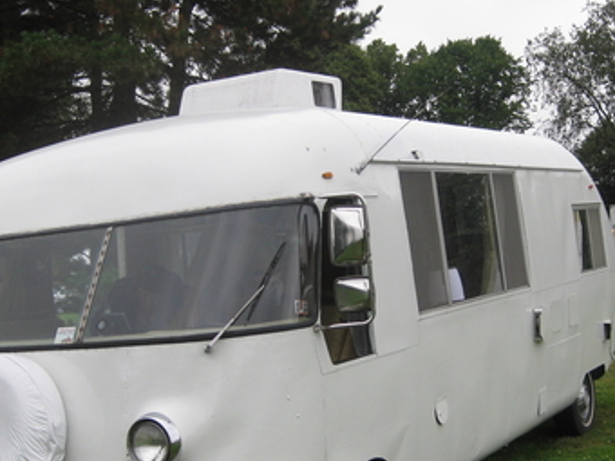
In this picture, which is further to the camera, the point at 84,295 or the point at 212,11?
the point at 212,11

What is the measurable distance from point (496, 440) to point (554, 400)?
147cm

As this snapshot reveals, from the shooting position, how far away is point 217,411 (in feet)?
15.8

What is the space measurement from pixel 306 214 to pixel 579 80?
64025 mm

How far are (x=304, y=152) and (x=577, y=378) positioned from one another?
4.75 metres

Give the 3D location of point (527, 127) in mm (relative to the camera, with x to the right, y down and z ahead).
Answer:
(14017, -6555, 66009)

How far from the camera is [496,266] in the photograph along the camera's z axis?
24.9ft

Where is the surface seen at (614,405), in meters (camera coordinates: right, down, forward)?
(3.34, 1.91, 11.08)

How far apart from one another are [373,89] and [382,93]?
10.9 feet

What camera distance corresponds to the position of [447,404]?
6448 millimetres

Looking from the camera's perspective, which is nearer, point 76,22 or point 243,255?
point 243,255

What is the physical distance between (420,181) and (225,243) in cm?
187

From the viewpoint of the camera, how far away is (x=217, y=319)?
500 centimetres

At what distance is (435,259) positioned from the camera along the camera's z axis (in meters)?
6.57

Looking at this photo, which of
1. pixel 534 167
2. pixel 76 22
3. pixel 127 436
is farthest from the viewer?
pixel 76 22

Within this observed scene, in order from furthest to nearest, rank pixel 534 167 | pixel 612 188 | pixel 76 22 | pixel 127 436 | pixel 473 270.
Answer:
pixel 612 188 > pixel 76 22 > pixel 534 167 > pixel 473 270 > pixel 127 436

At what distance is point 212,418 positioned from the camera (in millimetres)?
4796

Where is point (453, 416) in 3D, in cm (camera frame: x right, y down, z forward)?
(93, 119, 653)

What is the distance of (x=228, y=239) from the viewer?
518 centimetres

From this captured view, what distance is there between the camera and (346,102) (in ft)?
167

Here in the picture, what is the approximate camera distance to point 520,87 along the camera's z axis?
63.7m

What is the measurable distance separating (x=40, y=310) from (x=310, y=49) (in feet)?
53.9

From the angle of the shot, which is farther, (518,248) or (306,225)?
(518,248)
